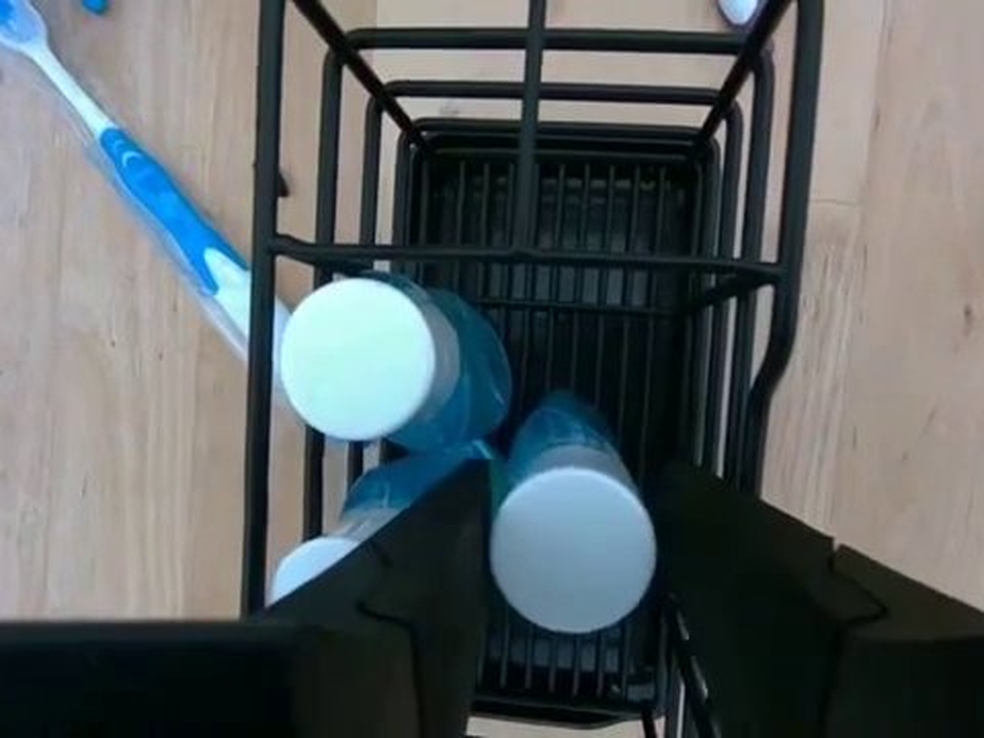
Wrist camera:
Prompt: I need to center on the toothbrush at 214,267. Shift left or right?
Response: Left

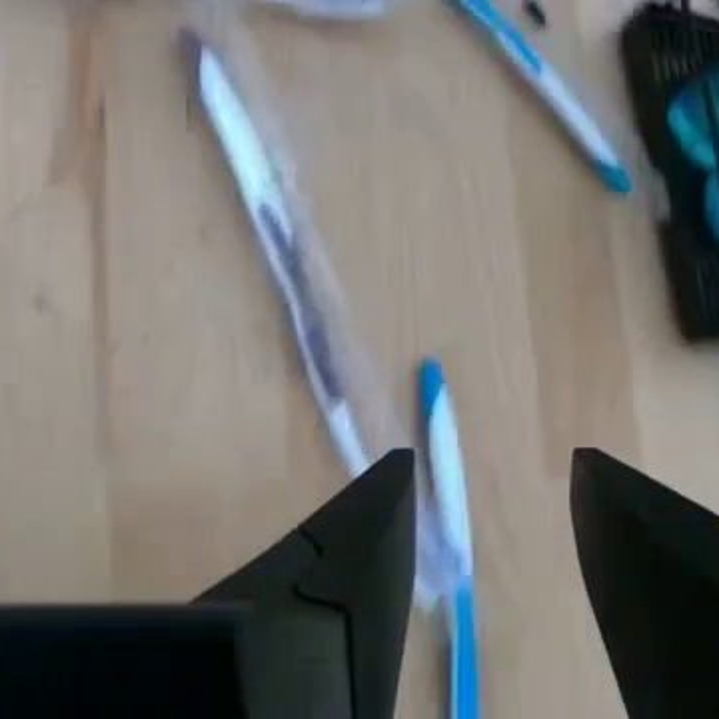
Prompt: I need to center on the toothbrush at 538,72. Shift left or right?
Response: Right

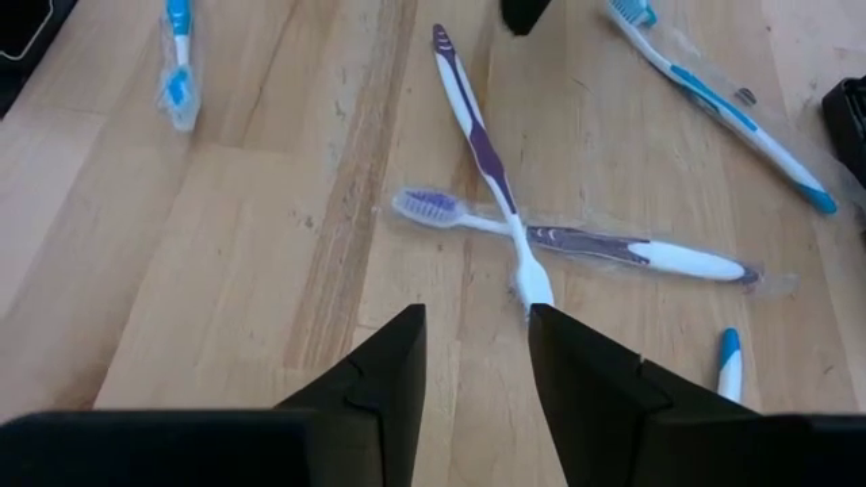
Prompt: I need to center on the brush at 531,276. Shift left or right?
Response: Right

